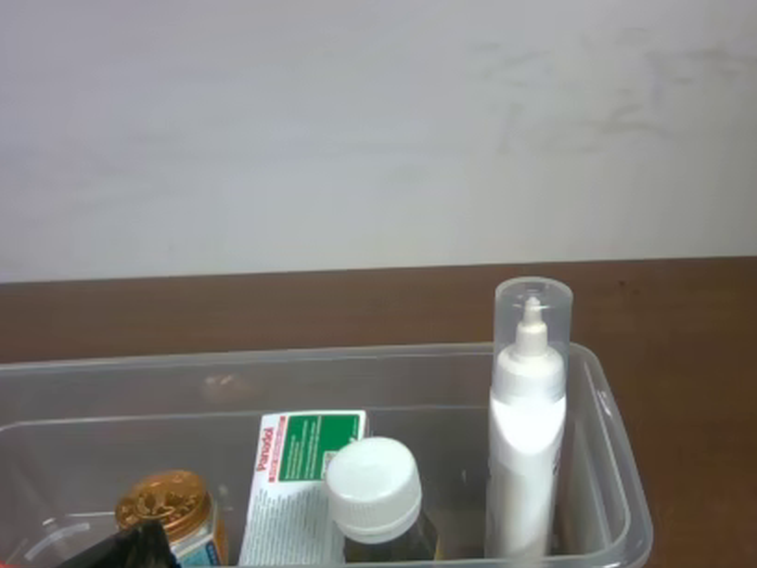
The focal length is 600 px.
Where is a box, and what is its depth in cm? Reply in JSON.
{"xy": [13, 451], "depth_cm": 31.9}
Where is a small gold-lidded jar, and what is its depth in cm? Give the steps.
Location: (166, 500)
Edges: (115, 517), (219, 517)
Span in pixels = 219 - 115 = 104 px
Real span ≈ 4.5 cm
Distance = focal length * real span / span in pixels = 600 * 4.5 / 104 = 26.0 cm
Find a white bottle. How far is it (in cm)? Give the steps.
Location: (533, 299)
Edges: (491, 423), (563, 427)
Span in pixels = sqrt((563 - 491)^2 + (427 - 423)^2) = 72 px
Real span ≈ 2.9 cm
Distance = focal length * real span / span in pixels = 600 * 2.9 / 72 = 24.2 cm
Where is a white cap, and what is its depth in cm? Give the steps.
Location: (373, 479)
Edges: (363, 439), (384, 541)
Span in pixels = sqrt((384 - 363)^2 + (541 - 439)^2) = 104 px
Real span ≈ 3.4 cm
Distance = focal length * real span / span in pixels = 600 * 3.4 / 104 = 19.6 cm
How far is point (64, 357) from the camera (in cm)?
51.2
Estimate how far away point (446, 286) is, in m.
0.583
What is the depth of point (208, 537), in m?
0.274
